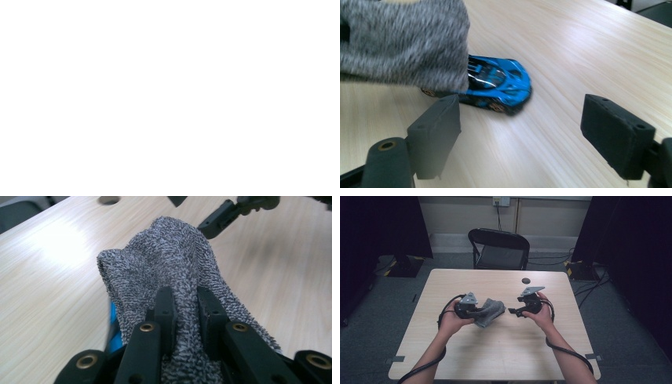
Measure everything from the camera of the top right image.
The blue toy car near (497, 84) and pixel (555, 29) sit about 160 mm from each other.
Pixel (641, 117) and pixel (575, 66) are 96 mm apart.
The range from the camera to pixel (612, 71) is 224 mm.
